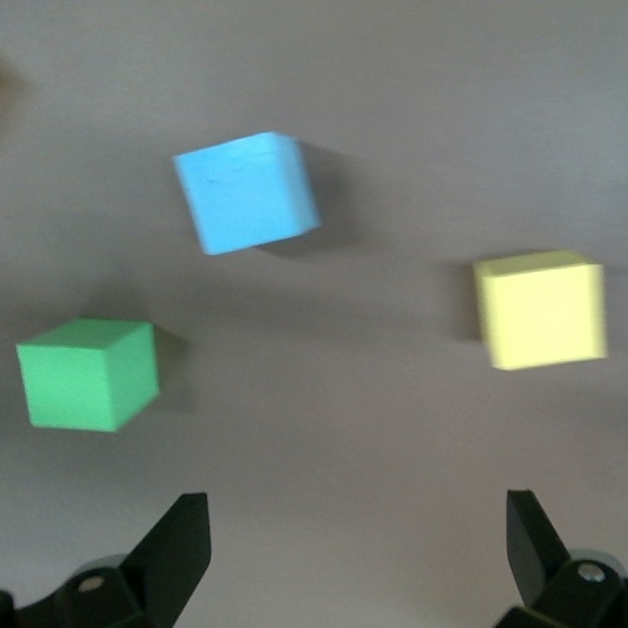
1. If an object at the centre and the yellow block near (540, 300) were listed from right to left, would the yellow block near (540, 300) be listed before or after the centre object? Format: JSON
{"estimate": "before"}
2. If the wrist rolled 180 degrees so the camera is upside down, would the green block near (90, 376) show up to the right or left of the blue block near (247, 186)? Format: JSON
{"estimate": "right"}
3. Turned upside down, would this picture show the blue block near (247, 186) on the gripper's left? Format: JSON
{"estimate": "no"}
4. Scanning the photo from the right edge inward, does the yellow block near (540, 300) show up earlier than the green block near (90, 376)? Format: JSON
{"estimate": "yes"}
